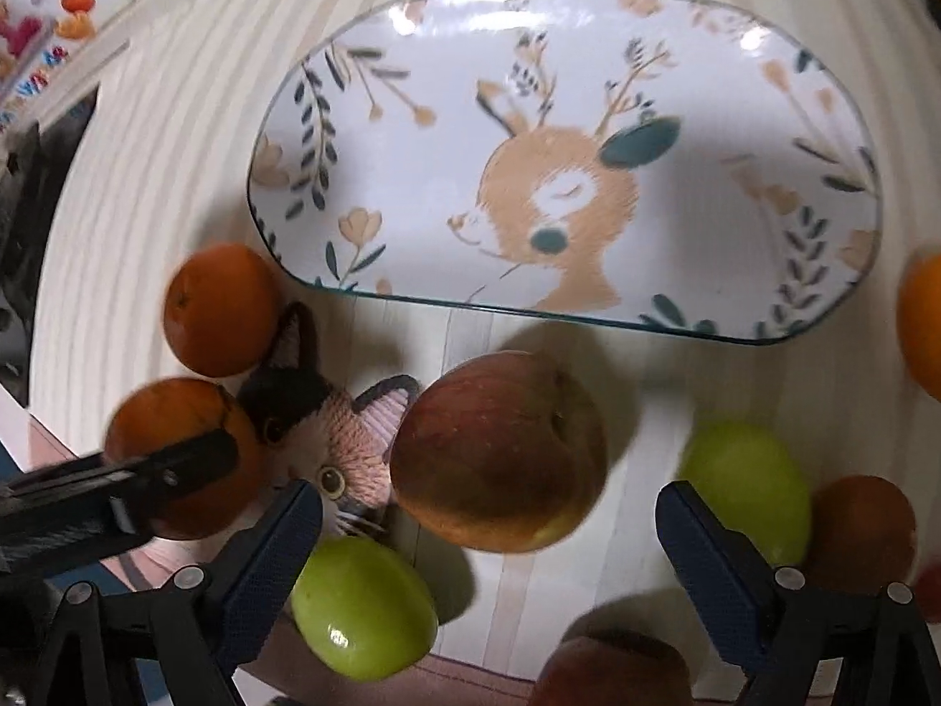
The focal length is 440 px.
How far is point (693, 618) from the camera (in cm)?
14.9
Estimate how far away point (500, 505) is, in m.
0.109
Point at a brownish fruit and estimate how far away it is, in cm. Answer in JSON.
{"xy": [500, 452], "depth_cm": 11.1}
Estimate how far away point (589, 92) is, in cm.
16.3
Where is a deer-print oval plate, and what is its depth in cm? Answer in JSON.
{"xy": [584, 154], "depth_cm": 16.3}
